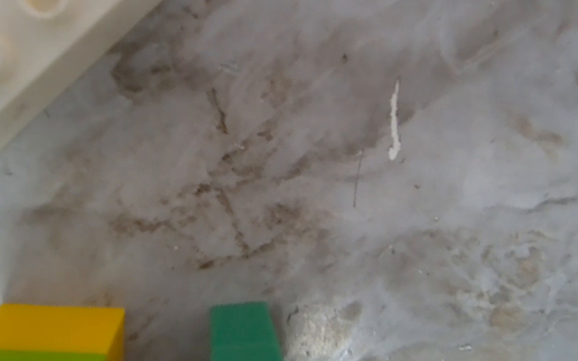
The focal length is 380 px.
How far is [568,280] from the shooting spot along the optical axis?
121 millimetres

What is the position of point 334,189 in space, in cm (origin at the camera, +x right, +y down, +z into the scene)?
(1.1, 0.2, 10.2)

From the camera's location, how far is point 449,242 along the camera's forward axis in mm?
111

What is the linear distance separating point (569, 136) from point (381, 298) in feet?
0.214

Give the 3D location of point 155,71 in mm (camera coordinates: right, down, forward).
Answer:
(-32, -24, 87)

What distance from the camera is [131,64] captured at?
0.281 feet

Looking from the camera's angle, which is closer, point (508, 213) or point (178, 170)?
point (178, 170)

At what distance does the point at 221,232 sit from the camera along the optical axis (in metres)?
0.097

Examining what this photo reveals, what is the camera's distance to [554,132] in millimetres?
112

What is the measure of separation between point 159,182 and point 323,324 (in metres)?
0.059

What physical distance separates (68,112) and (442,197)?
9.9 cm

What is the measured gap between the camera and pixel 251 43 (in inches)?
3.58

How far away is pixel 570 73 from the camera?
0.359ft

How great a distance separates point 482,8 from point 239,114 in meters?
0.065

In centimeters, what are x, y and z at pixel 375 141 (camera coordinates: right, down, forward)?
(2.2, -0.9, 10.2)

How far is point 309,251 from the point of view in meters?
0.103

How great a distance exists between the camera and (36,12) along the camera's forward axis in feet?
0.202

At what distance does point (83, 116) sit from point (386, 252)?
0.281ft

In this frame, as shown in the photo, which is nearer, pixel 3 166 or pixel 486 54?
pixel 3 166

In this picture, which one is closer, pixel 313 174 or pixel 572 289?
pixel 313 174

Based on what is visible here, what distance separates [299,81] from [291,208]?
3.0 centimetres
